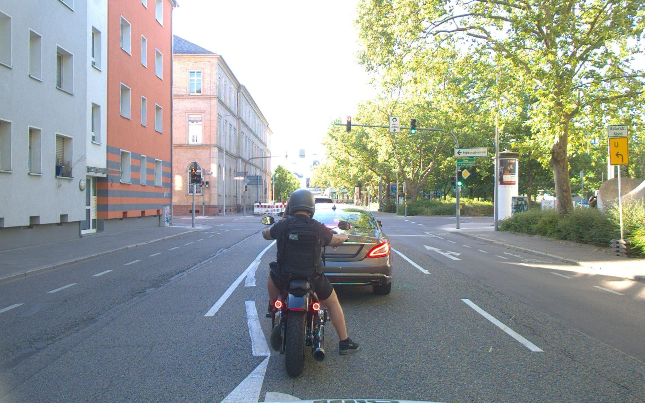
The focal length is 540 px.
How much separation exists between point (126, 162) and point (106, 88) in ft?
12.6

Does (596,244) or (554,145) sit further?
(554,145)

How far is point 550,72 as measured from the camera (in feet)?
60.1

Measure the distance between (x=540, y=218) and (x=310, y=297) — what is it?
1982 centimetres

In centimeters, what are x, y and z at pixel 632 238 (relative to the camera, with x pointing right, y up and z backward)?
(832, -106, -1480)

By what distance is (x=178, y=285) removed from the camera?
9850 millimetres

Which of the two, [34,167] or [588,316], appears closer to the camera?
[588,316]

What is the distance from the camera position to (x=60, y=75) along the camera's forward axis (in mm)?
18499

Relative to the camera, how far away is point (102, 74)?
69.7 feet

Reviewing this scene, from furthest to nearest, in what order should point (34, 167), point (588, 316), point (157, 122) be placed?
point (157, 122) > point (34, 167) > point (588, 316)

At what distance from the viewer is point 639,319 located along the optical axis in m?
7.29

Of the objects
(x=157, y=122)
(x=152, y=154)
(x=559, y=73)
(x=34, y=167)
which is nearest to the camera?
(x=34, y=167)

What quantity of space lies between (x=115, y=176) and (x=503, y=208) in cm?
2157

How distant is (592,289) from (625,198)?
370 inches

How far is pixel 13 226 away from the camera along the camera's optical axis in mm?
14943

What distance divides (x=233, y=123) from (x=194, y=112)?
9867mm

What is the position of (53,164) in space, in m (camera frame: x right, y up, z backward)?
(-8.73, 1.03, -17.28)

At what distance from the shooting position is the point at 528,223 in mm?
23121

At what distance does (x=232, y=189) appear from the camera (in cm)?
5741

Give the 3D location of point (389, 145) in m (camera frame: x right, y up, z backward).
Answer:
(6.26, 5.10, -54.81)

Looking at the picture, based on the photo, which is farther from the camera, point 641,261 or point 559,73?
point 559,73

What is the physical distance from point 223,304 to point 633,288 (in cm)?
756

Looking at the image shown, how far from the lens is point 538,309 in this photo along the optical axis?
26.0ft
